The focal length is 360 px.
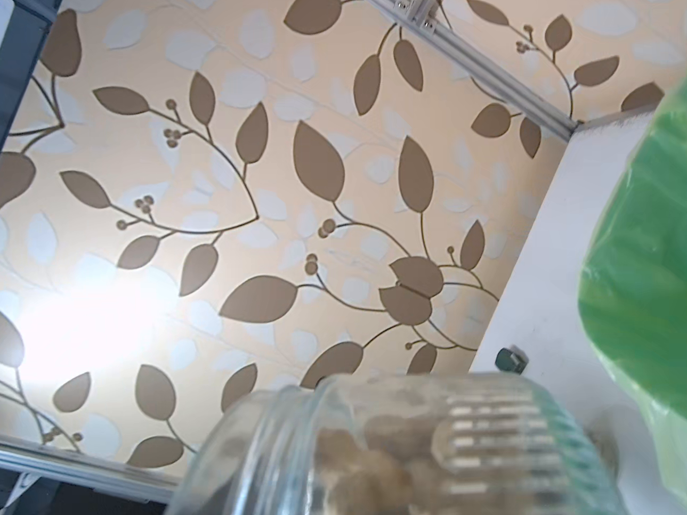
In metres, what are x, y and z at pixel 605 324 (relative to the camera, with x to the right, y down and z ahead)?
(0.172, 0.041, 0.208)

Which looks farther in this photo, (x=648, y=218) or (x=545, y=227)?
(x=545, y=227)

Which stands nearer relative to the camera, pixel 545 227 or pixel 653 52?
pixel 653 52

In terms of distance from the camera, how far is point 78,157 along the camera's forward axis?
762 mm

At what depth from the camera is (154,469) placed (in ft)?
2.79

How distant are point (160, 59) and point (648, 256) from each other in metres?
0.82

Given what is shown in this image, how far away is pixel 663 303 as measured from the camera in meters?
0.21

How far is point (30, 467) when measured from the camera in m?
0.82

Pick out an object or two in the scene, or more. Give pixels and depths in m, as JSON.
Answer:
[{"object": "wall", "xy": [88, 318], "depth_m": 0.804}]

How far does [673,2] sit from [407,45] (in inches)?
17.75

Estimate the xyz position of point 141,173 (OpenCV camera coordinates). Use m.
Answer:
(-0.374, -0.147, 0.765)

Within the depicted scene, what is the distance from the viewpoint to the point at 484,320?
32.46 inches

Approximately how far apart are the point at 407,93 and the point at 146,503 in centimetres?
112.2

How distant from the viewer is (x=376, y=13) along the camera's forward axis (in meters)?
0.73

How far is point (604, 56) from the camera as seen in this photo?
1.774 ft

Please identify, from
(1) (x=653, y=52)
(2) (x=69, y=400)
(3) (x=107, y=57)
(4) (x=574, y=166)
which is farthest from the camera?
(2) (x=69, y=400)

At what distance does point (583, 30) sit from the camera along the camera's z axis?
523mm

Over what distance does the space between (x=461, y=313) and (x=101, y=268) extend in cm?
75.4
